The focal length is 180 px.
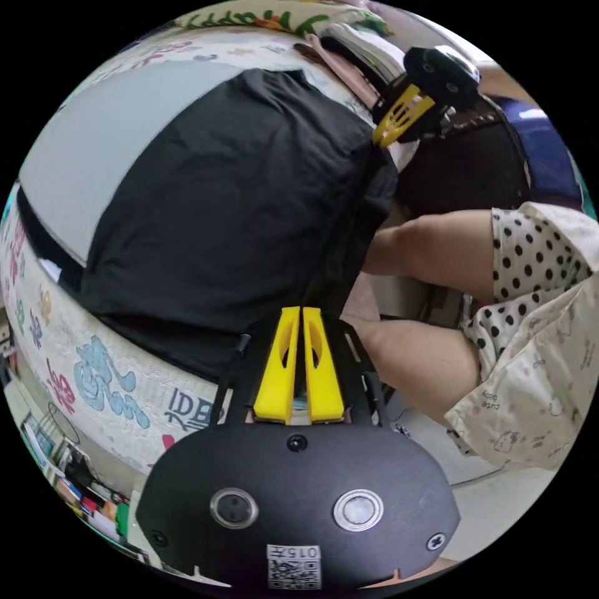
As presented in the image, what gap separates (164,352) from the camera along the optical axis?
151 millimetres

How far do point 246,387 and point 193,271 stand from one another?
0.444 feet

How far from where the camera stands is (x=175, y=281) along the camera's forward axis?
146mm

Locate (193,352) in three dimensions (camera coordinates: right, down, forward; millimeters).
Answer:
(-117, 51, 164)

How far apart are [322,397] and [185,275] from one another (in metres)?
0.16

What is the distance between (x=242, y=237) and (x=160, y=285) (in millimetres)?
98

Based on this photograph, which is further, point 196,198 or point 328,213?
point 328,213

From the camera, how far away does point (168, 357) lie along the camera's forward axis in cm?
15.4

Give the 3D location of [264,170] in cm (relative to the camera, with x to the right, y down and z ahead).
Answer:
(-4.0, -14.5, 15.2)

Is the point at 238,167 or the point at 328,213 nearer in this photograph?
the point at 238,167

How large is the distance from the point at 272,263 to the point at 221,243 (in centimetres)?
5.7

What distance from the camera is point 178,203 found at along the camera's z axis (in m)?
0.13

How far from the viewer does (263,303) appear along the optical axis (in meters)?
0.18

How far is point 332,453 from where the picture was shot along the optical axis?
41 millimetres

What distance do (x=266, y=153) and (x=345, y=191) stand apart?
105 mm

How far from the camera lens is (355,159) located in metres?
0.18

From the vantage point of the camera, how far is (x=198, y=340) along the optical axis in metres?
0.17

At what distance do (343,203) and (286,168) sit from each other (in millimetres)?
79

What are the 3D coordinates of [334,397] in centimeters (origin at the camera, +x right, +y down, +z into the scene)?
(1.3, 3.8, 6.5)

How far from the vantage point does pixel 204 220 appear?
0.478 ft

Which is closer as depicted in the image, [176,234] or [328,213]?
[176,234]
